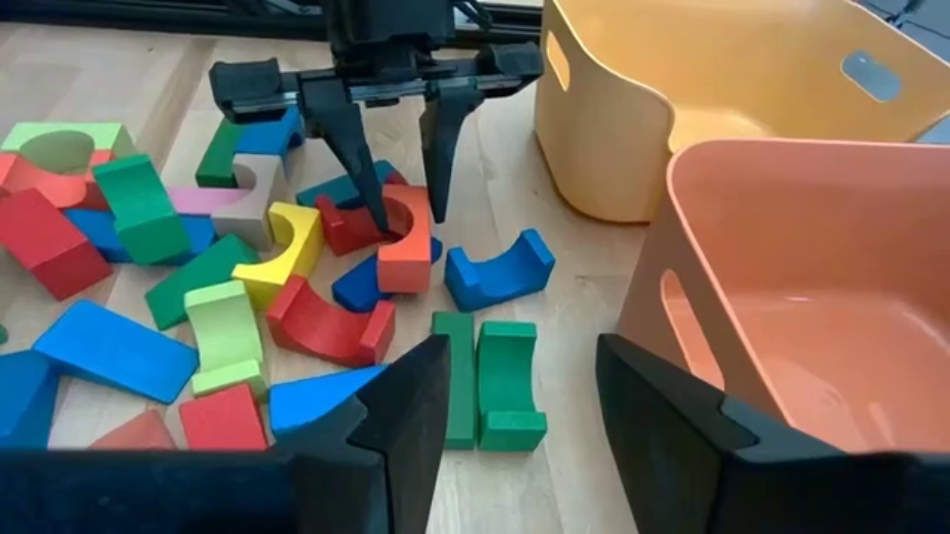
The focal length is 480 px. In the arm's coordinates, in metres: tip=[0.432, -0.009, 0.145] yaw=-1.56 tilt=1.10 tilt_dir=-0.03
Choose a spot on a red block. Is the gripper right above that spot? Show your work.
Red block: at (40, 238)
Where the gripper would land: (477, 527)
Offset right in the image: about -0.238 m
Offset up in the image: about 0.124 m
Image right, in the arm's axes = (cos(yaw), sin(yaw)) = (cos(-1.56), sin(-1.56)) = (0.011, -1.000)
Image up, in the arm's axes = (-sin(yaw), cos(yaw)) = (1.000, 0.011)
Move = offset right * image right + offset up * image up = -0.238 * (0.011, -1.000) + 0.124 * (1.000, 0.011) = (0.121, 0.239) m
Target = tip + move = (0.432, -0.009) + (0.121, 0.239) = (0.553, 0.230) m
Length of the move = sqrt(0.121^2 + 0.239^2) = 0.268 m
Lined up (within 0.02 m)? 0.268 >= 0.02, so no
